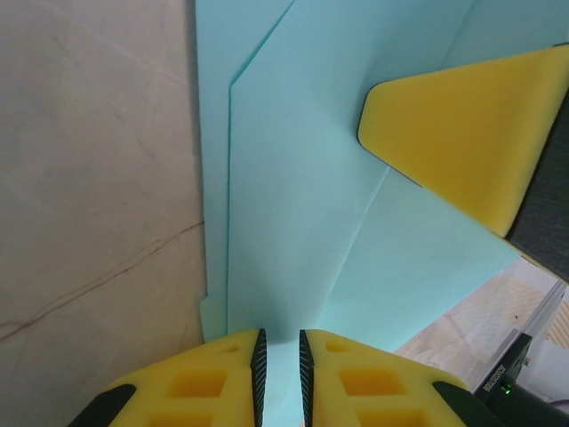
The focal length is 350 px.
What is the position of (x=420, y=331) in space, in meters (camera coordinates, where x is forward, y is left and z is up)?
(0.181, -0.074, -0.061)

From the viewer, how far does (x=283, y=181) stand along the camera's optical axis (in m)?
0.081

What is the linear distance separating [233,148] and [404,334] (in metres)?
0.136

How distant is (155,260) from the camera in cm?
6.8

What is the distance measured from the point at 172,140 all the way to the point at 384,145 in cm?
4.8

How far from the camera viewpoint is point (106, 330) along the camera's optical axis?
6.6cm

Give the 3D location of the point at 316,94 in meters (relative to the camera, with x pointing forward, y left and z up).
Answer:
(0.078, -0.008, 0.027)

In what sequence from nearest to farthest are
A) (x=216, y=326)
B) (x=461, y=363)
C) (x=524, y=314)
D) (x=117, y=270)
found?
(x=117, y=270) < (x=216, y=326) < (x=461, y=363) < (x=524, y=314)

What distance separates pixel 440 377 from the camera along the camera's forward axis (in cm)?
6.3

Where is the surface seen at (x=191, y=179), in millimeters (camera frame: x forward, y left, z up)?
(68, 17, 7)

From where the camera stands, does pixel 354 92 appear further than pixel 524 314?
No

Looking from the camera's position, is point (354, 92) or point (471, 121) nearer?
point (471, 121)

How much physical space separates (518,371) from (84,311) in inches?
19.17

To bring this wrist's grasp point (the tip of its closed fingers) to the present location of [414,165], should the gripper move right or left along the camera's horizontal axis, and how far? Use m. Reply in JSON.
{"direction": "right", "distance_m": 0.028}

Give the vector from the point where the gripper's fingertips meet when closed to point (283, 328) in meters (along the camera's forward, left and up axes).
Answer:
(0.006, 0.000, 0.003)

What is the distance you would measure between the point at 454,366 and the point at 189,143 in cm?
26.9

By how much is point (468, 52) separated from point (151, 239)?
11.5 centimetres

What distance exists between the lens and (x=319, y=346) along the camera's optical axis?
7.7 cm

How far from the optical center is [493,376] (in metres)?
0.360

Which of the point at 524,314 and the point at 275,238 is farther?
the point at 524,314

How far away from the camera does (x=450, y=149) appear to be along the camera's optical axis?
0.222 feet

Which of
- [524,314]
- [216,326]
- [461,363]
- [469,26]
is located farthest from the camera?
[524,314]

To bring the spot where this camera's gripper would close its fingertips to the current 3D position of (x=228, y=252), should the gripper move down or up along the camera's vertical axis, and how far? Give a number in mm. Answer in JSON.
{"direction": "up", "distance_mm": 27}

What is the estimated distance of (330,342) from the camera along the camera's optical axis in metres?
0.079

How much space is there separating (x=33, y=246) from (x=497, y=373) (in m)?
0.440

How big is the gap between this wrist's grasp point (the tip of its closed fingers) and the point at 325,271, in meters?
0.025

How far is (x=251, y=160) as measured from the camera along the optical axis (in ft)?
0.242
